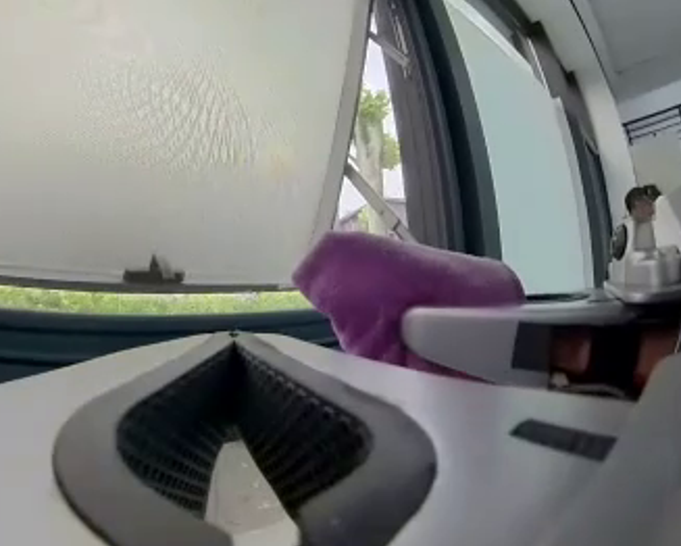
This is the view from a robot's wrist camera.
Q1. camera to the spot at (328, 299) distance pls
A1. 0.188 metres

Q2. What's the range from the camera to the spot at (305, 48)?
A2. 0.554 metres

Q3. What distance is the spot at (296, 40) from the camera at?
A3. 0.535 metres

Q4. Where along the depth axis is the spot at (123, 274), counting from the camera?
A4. 0.496 metres

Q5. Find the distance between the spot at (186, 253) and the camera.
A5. 0.560 metres

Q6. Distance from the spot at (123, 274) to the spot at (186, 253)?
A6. 0.127 metres

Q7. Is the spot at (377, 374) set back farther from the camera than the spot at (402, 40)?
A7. no

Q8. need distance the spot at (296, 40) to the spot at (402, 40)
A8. 0.220 metres

